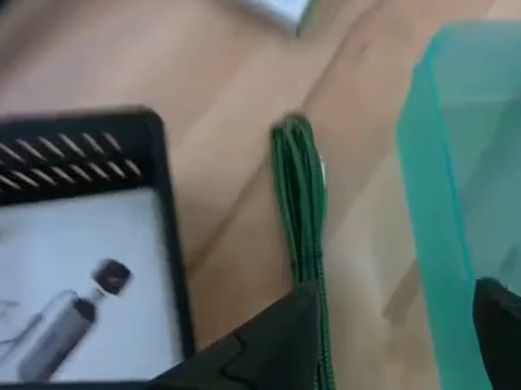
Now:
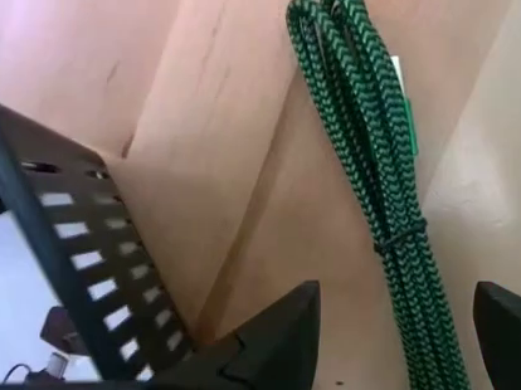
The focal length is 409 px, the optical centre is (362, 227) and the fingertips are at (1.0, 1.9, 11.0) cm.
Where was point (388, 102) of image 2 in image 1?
[314, 185]
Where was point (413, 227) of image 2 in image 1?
[315, 256]
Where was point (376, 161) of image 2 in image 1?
[301, 213]
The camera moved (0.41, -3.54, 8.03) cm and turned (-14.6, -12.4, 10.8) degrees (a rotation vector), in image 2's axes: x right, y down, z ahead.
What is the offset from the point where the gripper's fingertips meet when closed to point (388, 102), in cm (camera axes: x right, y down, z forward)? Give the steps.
In image 1: (314, 185)
Lens distortion: small
With the camera's turn undone = (314, 185) rotated by (14.6, 12.4, -10.8) degrees = (385, 77)
Disparity in y = 77 - 102 = -25 px
Pixels from centre = 77 - 227 = -150 px
Depth = (focal length · move down - pixels from centre · move ahead) / disparity = (409 · (-3.54) - (-150) · 8.03) / (-25) = (-1447.86 - (-1204.5)) / (-25) = -243.36 / (-25) = 9.7 cm
Right of the camera = (x - centre x) · depth / focal length = (388 - 362) · 9.7 / 409 = 0.6 cm
Down from the camera = (y - centre y) · depth / focal length = (102 - 227) · 9.7 / 409 = -3.0 cm
Offset = (right, down, depth) - fingertips = (0.6, -3.0, 9.7) - (1.0, 1.9, 11.0) = (-0.4, -4.9, -1.3) cm
Would the fingertips close on that exact spot? no
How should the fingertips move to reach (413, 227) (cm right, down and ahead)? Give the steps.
In image 1: (315, 256)
Lens distortion: small
With the camera's turn undone = (315, 256) rotated by (14.6, 12.4, -10.8) degrees = (400, 151)
Disparity in y = 151 - 227 = -76 px
Pixels from centre = 151 - 227 = -76 px
Depth = (focal length · move down - pixels from centre · move ahead) / disparity = (409 · (-3.54) - (-76) · 8.03) / (-76) = (-1447.86 - (-610.28)) / (-76) = -837.58 / (-76) = 11.0 cm
Right of the camera = (x - centre x) · depth / focal length = (413 - 362) · 11.0 / 409 = 1.4 cm
Down from the camera = (y - centre y) · depth / focal length = (227 - 227) · 11.0 / 409 = 0.0 cm
Offset = (right, down, depth) - fingertips = (1.4, 0.0, 11.0) - (1.0, 1.9, 11.0) = (0.4, -1.9, 0.0) cm
Would the fingertips close on that exact spot? maybe
